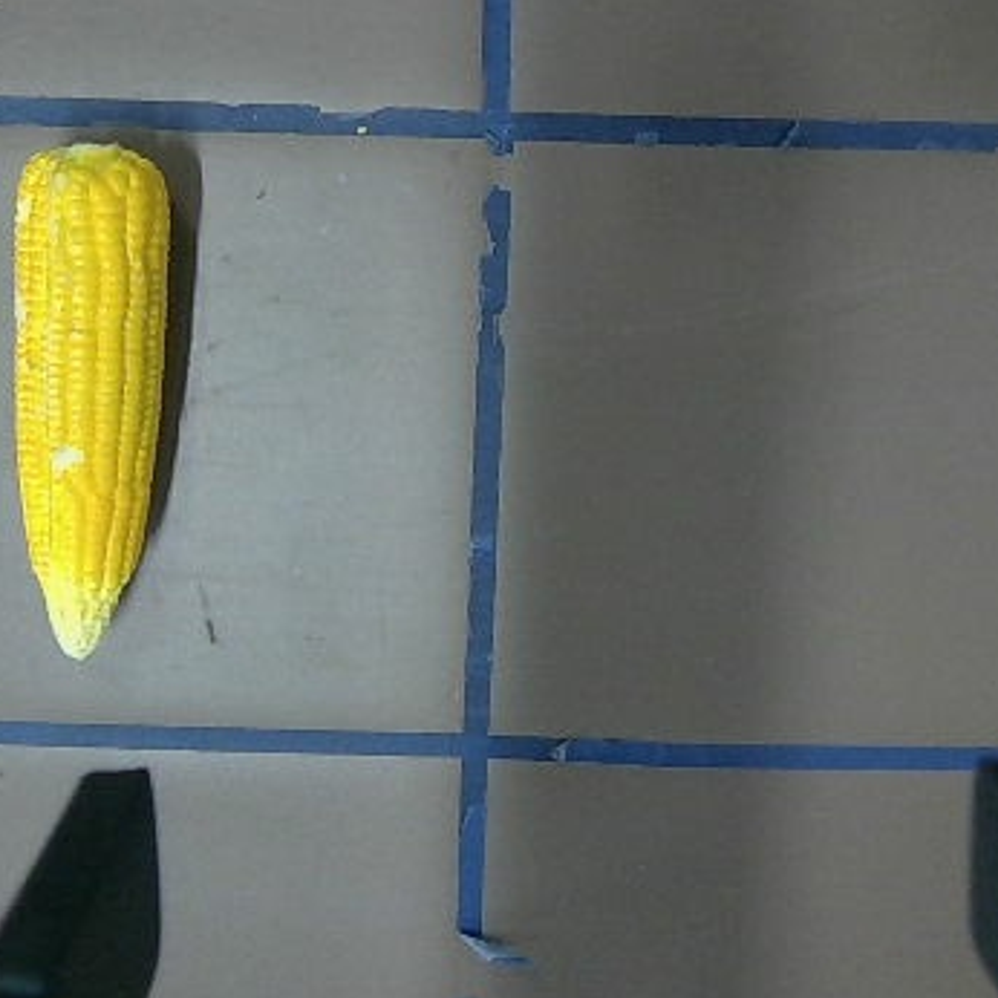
Q1. Approach-axis distance from fingertips to the corn located at (90, 197), please. In m, please.
A1. 0.278

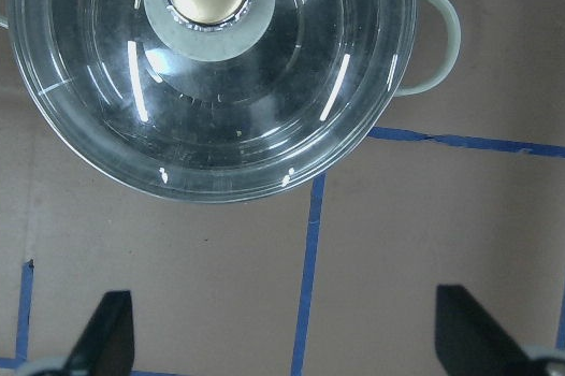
Q2. Approach-axis distance from fingertips to the lid located at (212, 13), please. In m, please.
A2. 0.090

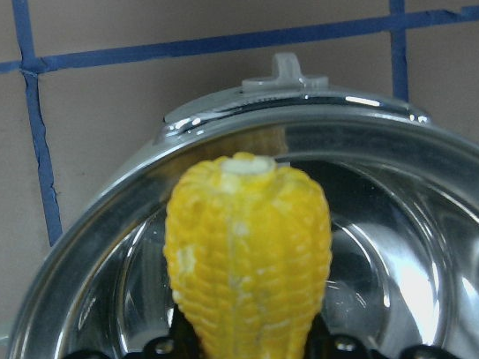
Q3. Approach-axis distance from fingertips to the lid located at (402, 305), please. In m, please.
A3. 0.079

